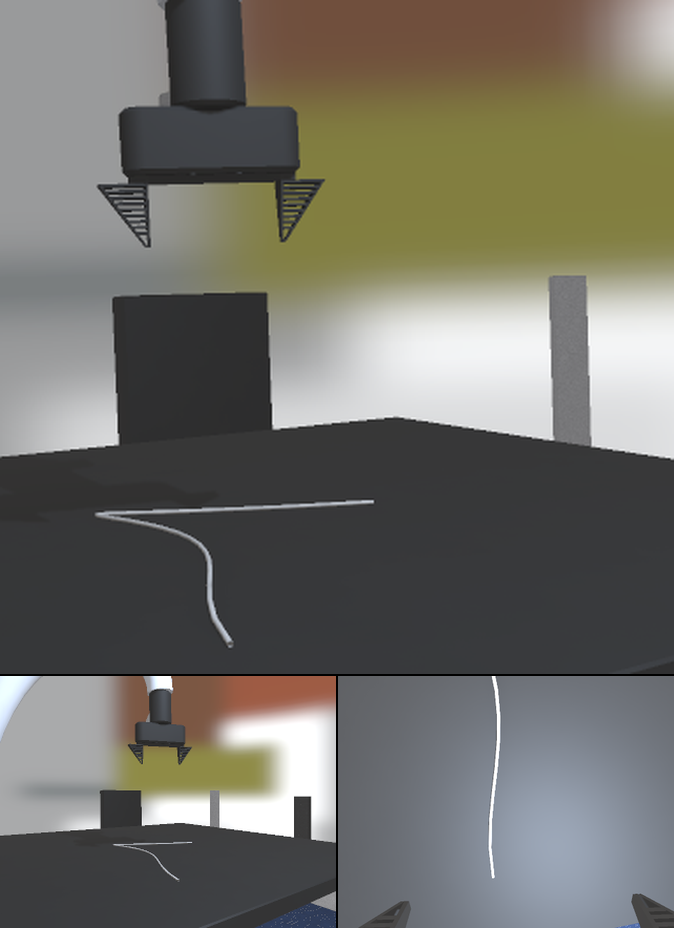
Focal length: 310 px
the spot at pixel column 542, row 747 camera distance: 35.2 centimetres
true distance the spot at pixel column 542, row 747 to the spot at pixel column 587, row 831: 13.0 centimetres
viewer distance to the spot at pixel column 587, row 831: 40.0 centimetres
